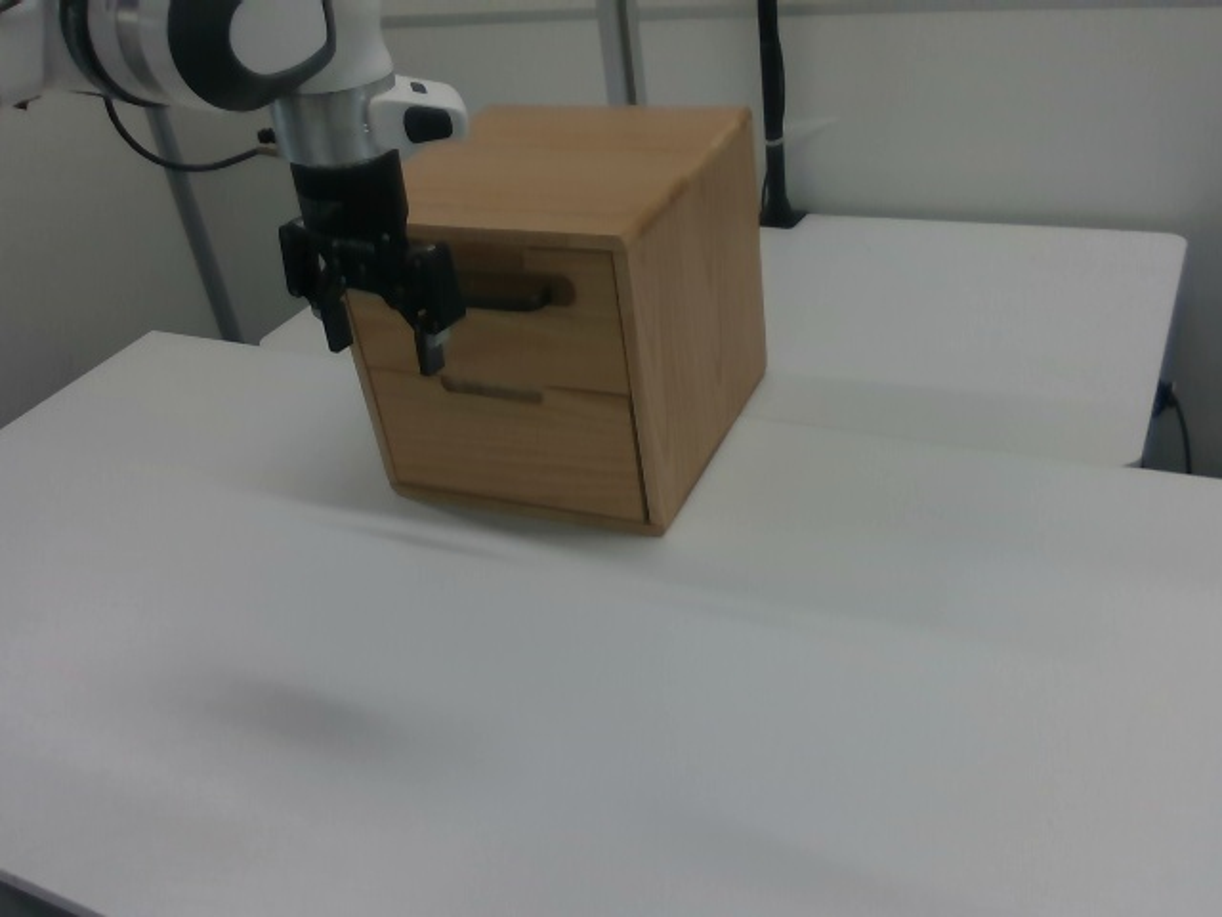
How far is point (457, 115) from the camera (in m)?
0.781
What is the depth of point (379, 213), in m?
0.800
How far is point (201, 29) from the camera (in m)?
0.640
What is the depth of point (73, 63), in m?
0.697
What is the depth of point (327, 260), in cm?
84.3
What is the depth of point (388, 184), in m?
0.798
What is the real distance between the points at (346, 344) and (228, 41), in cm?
30.6
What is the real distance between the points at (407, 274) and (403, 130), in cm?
11.5
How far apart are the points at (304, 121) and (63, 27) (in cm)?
14.6
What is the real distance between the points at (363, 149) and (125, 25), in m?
0.163
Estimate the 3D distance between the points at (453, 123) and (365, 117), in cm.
6.0
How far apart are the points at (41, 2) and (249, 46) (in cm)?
13.5
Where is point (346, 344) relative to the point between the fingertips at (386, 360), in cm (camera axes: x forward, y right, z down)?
2.1, -3.6, -1.4
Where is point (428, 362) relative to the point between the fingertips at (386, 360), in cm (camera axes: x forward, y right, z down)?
-3.5, 3.8, 0.4
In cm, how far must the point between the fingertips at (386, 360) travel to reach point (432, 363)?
5.4
